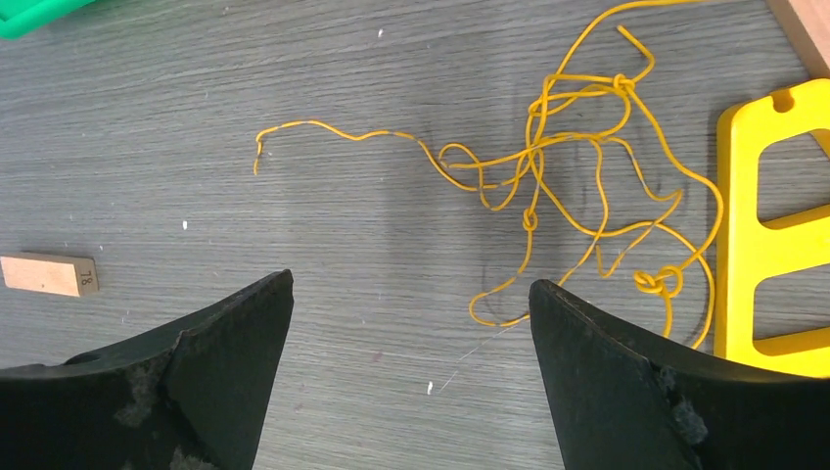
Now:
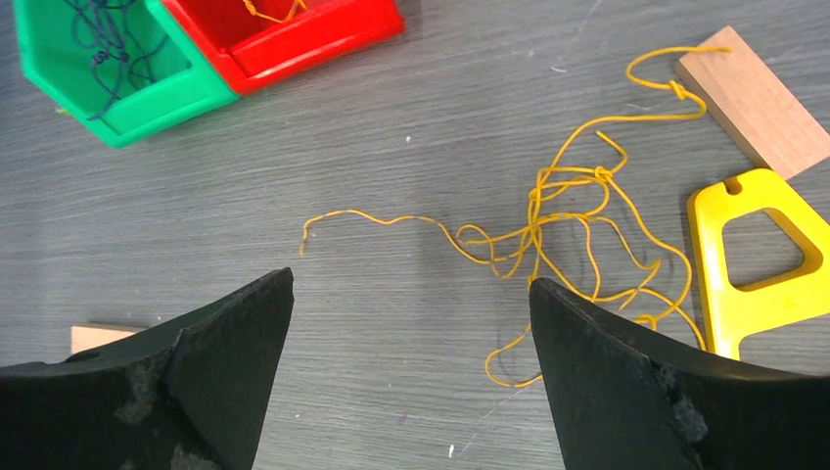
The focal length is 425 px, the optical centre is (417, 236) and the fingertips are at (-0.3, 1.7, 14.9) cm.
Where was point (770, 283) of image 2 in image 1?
[803, 220]
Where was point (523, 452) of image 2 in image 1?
[505, 390]
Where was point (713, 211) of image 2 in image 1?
[752, 133]
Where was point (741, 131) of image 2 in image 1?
[806, 28]
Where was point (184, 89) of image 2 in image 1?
out of view
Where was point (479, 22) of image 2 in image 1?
out of view
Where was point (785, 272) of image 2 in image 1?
[819, 206]
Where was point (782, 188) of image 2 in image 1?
out of view
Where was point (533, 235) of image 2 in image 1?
[531, 159]
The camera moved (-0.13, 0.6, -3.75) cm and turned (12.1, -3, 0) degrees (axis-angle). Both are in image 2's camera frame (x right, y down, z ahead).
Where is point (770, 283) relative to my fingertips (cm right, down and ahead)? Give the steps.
In image 1: (803, 220)
Lens distortion: small
With the camera's turn undone = (803, 220) rotated by (-12.1, 3, 0) degrees = (852, 312)
Disparity in x = 852 - 770 = 82 px
Pixels from centre = 852 - 417 = 435 px
Depth = (focal length · move right - pixels from centre · move ahead) / disparity = (425 · (-0.13) - 435 · (-3.75)) / 82 = (-55.25 - (-1631.25)) / 82 = 1576 / 82 = 19.2 cm
Right of the camera ≈ 16.2 cm
Down from the camera ≈ 2.1 cm
From the fingertips = (right, down, depth) - fingertips = (16.2, 2.1, 19.2) - (-0.3, 1.7, 14.9) = (16.5, 0.4, 4.3) cm
Is that point where the fingertips would close? no
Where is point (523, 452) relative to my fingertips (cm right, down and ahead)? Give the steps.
In image 1: (505, 390)
Lens distortion: small
With the camera's turn undone = (505, 390) rotated by (-12.1, 3, 0) degrees = (540, 505)
Disparity in y = 505 - 452 = 53 px
Pixels from centre = 505 - 236 = 269 px
Depth = (focal length · move down - pixels from centre · move ahead) / disparity = (425 · 0.6 - 269 · (-3.75)) / 53 = (255 - (-1008.75)) / 53 = 1263.75 / 53 = 23.8 cm
Right of the camera = (x - centre x) · depth / focal length = (523 - 417) · 23.8 / 425 = 5.9 cm
Down from the camera = (y - centre y) · depth / focal length = (452 - 236) · 23.8 / 425 = 12.1 cm
From the fingertips = (right, down, depth) - fingertips = (5.9, 12.1, 23.8) - (-0.3, 1.7, 14.9) = (6.2, 10.4, 8.9) cm
Is that point where the fingertips would close? no
